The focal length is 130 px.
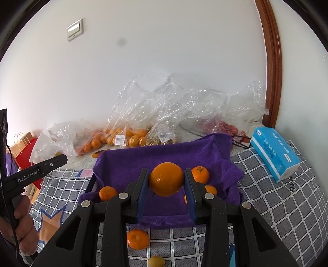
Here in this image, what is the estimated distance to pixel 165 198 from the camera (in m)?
0.246

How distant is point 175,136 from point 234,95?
0.291 meters

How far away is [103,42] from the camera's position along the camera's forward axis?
319 millimetres

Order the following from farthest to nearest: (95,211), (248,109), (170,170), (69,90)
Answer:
(69,90), (248,109), (170,170), (95,211)

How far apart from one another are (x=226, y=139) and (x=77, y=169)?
48.9 cm

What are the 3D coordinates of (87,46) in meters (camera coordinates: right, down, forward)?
(-0.305, -0.364, 0.316)

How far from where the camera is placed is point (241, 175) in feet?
0.681

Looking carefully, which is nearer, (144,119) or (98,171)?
(98,171)

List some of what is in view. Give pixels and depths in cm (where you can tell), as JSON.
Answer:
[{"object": "blue tissue pack", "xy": [275, 153], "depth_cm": 21.4}, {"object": "large orange", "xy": [166, 179], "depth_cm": 10.5}, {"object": "yellow fruit", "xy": [156, 261]}]

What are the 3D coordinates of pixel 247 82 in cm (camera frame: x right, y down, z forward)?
(32.8, -23.1, 39.6)

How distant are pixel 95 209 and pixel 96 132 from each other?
467mm

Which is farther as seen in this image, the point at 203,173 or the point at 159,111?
the point at 159,111

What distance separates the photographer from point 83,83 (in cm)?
39.9

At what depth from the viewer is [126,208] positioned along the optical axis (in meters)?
0.067

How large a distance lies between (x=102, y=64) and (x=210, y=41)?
40.3cm

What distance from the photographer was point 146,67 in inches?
15.09

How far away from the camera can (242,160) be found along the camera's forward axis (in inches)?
11.40

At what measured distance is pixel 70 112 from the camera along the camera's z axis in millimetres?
463
